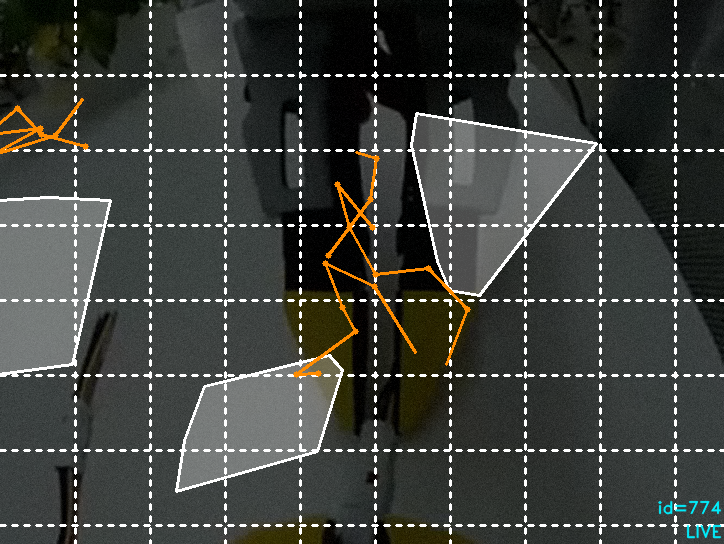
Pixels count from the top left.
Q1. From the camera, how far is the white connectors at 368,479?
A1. 129 millimeters

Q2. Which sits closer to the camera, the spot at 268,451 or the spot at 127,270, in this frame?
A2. the spot at 268,451

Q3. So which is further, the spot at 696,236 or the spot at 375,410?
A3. the spot at 696,236

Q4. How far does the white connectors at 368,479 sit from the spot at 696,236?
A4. 193 millimeters

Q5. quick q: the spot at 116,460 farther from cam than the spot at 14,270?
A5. nope

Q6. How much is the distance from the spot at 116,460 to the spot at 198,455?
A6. 40 millimeters

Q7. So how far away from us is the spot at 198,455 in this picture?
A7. 152 millimeters

